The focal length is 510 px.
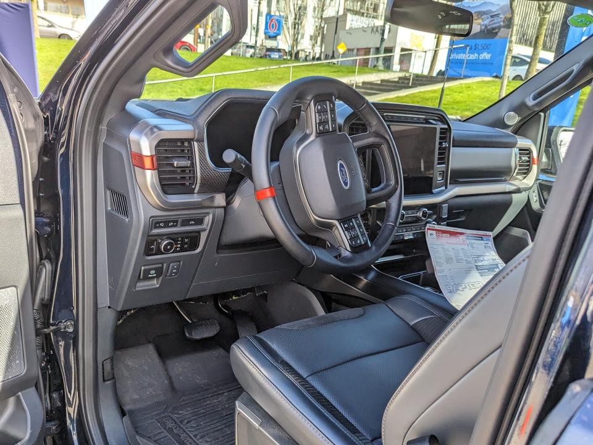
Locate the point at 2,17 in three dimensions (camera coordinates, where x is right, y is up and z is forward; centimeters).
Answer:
(-250, 174, 430)

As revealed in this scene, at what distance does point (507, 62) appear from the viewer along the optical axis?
3336mm

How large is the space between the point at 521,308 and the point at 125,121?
54.9 inches

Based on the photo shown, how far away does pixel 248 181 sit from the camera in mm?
1828

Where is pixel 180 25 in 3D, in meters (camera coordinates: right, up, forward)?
(-0.32, 0.54, 1.38)

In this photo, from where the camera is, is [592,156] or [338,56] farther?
[338,56]

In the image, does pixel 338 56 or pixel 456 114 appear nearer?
pixel 456 114

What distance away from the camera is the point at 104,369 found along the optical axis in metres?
1.78

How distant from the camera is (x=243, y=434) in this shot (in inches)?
52.9

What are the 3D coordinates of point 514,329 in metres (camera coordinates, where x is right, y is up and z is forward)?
(0.27, -0.13, 0.62)

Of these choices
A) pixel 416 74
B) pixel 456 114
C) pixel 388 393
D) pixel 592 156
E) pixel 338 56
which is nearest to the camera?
pixel 592 156

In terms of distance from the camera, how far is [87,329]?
66.1 inches

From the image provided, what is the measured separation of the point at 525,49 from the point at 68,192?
2.54 metres

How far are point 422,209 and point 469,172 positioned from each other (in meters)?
0.43

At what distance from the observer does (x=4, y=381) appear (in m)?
1.37

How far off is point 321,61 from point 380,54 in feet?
5.89

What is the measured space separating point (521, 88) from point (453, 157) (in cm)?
68

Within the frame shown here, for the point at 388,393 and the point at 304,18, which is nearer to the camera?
the point at 388,393

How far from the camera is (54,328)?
161 cm

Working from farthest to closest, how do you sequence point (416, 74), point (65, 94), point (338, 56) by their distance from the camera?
point (338, 56) → point (416, 74) → point (65, 94)

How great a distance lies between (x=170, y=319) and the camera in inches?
91.5

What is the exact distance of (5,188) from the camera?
134 cm

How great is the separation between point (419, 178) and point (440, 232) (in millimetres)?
276
